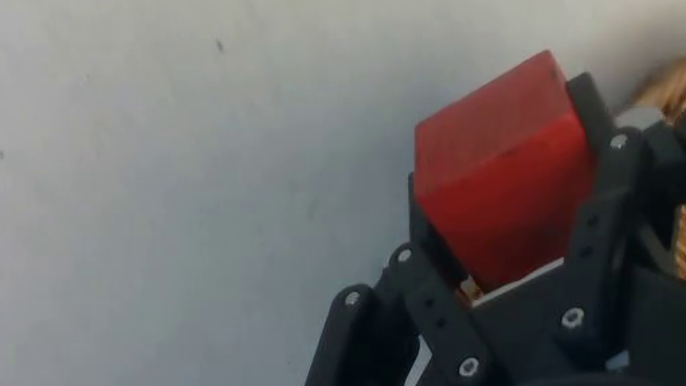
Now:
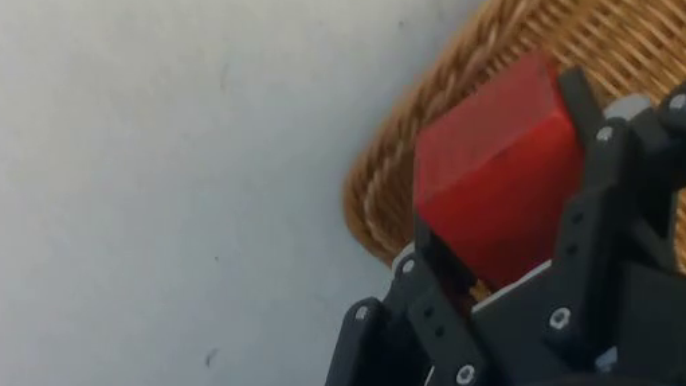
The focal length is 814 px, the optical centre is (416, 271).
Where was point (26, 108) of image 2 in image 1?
[122, 236]
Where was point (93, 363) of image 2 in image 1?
out of view
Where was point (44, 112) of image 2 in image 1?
[140, 239]
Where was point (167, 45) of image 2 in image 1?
[263, 181]
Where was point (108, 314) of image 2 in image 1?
out of view
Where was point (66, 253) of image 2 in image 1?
[146, 363]
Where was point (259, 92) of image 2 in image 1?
[346, 219]
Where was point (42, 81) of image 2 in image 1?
[141, 212]
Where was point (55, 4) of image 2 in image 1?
[161, 146]
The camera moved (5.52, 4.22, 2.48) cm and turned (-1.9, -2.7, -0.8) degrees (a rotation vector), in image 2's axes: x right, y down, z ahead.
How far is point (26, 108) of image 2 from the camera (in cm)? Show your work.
Match in image 1: (122, 236)
Lens distortion: small
With the camera's turn undone = (122, 236) rotated by (1.9, 2.7, 0.8) degrees = (165, 206)
Shift in x = 165 - 26 = 139 px
Pixels from centre = 165 - 416 = -251 px
Depth = (focal length * move right - pixels from centre * move ahead) / shift = (814 * 5.52 - (-251) * 2.48) / 139 = (4493.28 - (-622.48)) / 139 = 5115.76 / 139 = 36.8 cm
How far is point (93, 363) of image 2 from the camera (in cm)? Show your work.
Match in image 1: out of view, so can't triangulate
Depth: about 46.8 cm
